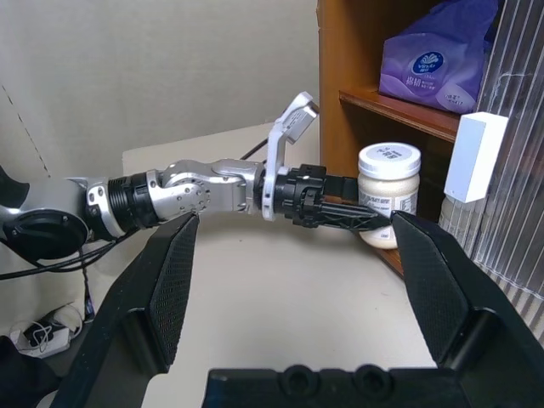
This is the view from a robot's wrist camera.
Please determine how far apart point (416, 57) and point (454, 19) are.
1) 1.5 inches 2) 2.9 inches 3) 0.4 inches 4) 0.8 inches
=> 1
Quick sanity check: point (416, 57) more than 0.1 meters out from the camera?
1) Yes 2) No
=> 1
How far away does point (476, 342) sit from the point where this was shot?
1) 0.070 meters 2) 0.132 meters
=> 1
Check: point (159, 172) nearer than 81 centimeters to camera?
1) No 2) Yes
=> 2
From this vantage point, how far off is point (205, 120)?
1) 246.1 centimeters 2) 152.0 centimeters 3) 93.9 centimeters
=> 3
